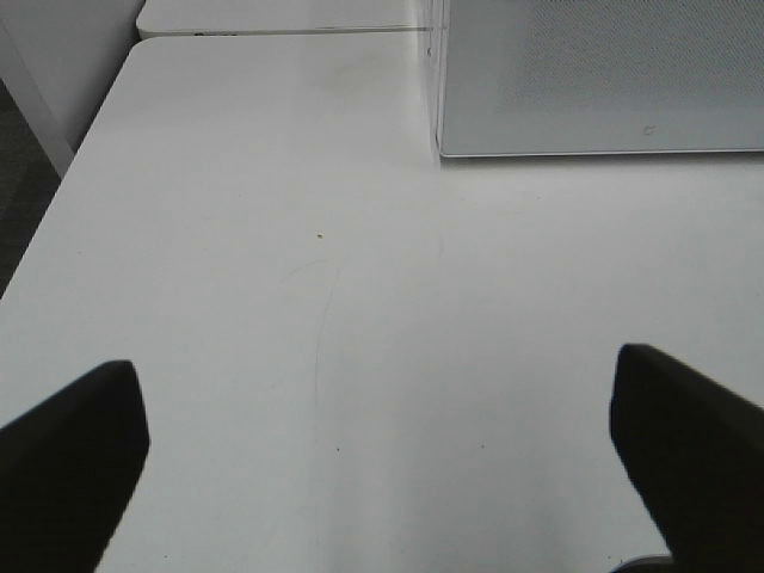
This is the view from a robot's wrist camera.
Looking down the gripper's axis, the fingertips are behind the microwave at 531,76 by 385 millimetres.
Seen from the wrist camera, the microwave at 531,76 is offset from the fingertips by 126 millimetres right.
